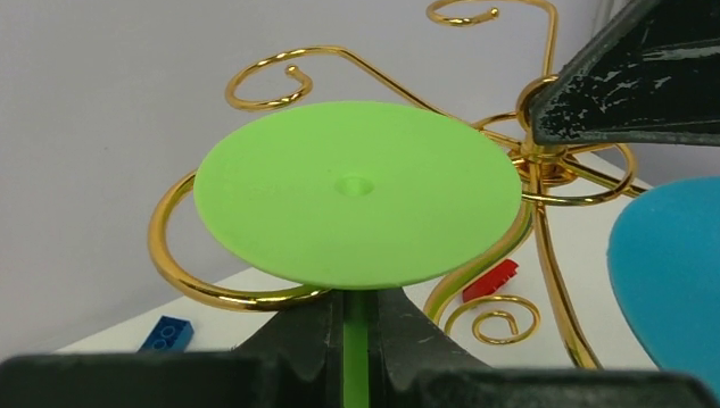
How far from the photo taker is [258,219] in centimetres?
10.2

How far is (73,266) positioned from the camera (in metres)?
0.469

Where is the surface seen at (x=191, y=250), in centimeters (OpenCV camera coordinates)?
(-18.3, 5.1, 53.3)

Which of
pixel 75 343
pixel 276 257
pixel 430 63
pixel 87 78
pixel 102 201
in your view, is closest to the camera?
pixel 276 257

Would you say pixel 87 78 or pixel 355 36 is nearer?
pixel 87 78

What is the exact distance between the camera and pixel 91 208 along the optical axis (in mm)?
450

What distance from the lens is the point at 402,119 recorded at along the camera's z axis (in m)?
0.136

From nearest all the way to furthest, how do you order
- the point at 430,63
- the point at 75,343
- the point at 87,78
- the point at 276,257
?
the point at 276,257
the point at 87,78
the point at 75,343
the point at 430,63

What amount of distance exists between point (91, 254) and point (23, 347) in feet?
0.402

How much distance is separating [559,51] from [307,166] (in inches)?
26.03

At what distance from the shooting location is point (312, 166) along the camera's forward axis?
0.119 m

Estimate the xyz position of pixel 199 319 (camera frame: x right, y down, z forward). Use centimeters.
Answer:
(-16.8, 12.2, 51.3)

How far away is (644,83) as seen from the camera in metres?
0.139

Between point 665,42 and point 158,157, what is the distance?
426 mm

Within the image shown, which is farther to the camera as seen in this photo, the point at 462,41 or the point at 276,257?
the point at 462,41

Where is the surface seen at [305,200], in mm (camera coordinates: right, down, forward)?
(-12, -1, 108)

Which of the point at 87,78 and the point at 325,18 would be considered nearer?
the point at 87,78

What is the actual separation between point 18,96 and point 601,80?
0.408 m

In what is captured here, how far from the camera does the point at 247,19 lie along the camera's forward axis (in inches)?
17.13

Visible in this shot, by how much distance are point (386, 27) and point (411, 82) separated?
0.259 feet

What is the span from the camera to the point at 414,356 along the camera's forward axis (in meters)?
0.075

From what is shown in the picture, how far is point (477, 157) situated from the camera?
121mm

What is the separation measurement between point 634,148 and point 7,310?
0.805 m
